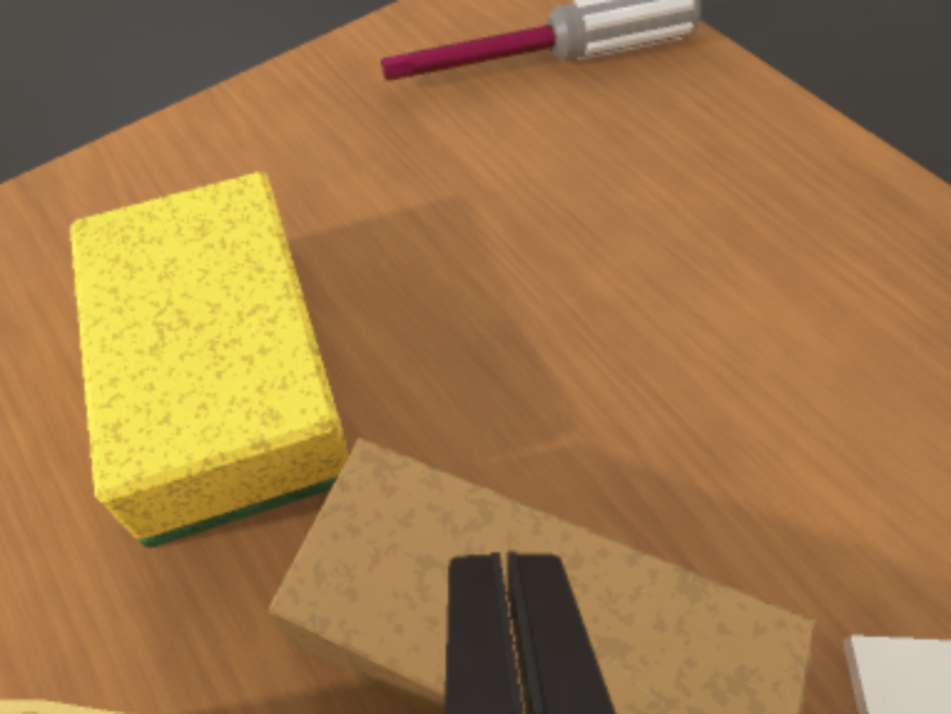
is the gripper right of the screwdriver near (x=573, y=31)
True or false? false
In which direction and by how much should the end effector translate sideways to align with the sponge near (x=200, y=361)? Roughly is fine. 0.07 m to the left
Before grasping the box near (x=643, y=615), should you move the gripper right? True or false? true
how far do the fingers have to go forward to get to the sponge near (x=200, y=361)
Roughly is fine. 0.09 m
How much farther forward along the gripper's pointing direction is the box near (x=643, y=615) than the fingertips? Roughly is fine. 0.04 m
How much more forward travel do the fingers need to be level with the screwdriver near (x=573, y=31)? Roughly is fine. 0.21 m
